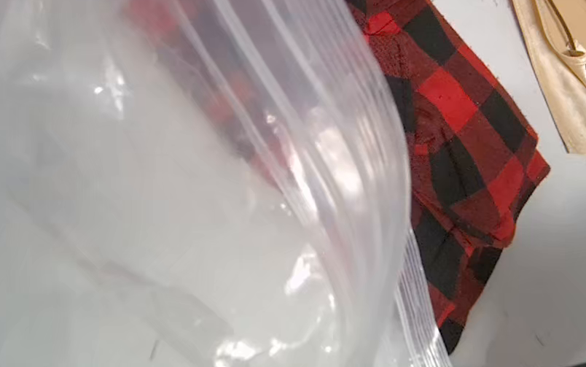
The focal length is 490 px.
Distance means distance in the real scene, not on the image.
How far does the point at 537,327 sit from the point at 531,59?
232 mm

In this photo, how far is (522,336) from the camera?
0.328m

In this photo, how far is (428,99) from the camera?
1.055ft

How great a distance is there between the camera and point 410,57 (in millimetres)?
330

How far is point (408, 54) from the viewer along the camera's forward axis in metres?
0.331

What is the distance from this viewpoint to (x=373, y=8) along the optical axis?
334 millimetres

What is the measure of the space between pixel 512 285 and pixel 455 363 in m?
0.076

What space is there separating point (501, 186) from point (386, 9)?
5.50 inches

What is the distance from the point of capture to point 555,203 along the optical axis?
15.24 inches

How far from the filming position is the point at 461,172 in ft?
1.028

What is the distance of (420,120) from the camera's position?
317 millimetres

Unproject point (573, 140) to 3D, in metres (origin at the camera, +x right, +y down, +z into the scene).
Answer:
(0.252, -0.037, 0.419)

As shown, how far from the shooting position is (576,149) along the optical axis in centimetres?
41.8

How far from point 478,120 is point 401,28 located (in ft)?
0.266

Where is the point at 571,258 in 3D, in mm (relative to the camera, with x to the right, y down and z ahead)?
(218, 54, 373)

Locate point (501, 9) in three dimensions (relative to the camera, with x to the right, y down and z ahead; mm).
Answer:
(200, -156, 442)
